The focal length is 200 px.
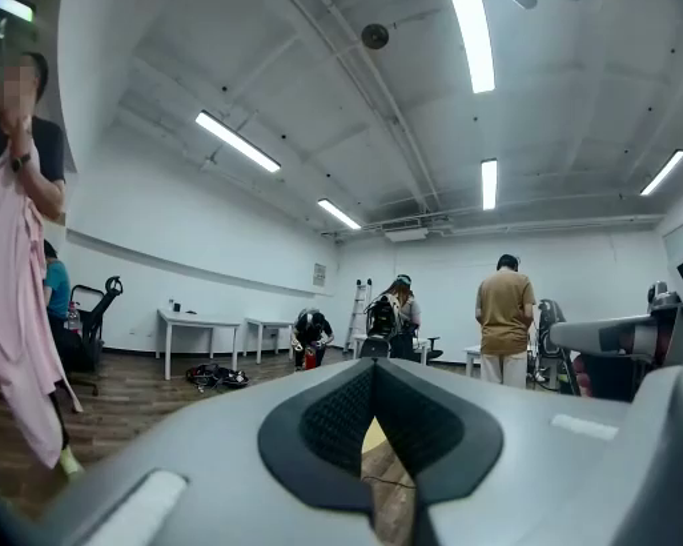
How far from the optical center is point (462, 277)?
23.756ft

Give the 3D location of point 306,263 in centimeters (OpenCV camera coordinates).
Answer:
(-156.0, -44.5, 914.4)

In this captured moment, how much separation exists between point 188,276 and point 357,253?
7183 millimetres

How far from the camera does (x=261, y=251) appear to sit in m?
7.58

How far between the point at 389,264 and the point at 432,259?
1.97m

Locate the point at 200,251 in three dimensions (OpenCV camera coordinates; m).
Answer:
(-4.511, -0.679, 5.958)

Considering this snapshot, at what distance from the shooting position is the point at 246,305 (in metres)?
7.39

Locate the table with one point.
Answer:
[373,436]

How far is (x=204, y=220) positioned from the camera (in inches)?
235.19

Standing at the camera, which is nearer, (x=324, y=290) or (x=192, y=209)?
(x=192, y=209)

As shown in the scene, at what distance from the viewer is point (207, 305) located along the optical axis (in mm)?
6411

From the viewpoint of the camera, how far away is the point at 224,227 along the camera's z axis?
6.49 meters

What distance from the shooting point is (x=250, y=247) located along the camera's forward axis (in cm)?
724.4

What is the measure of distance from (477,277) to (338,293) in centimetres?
665.4

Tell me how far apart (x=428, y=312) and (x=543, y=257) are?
206.45 inches

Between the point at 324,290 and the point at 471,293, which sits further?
the point at 324,290

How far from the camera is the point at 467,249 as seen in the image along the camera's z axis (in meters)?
7.17
